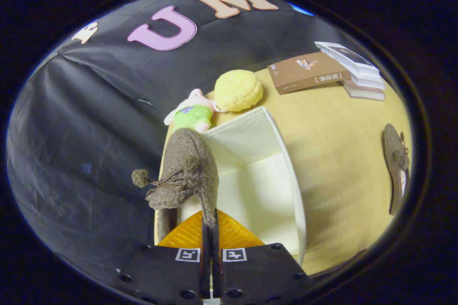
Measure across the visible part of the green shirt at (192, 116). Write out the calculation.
True span: about 12.9 cm
Edge pixels: (173, 118), (212, 115)
Apparent span = sqrt((212 - 173)^2 + (118 - 115)^2) = 39 px
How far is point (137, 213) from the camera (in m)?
0.676
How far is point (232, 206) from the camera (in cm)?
29.5
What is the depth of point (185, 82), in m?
0.640
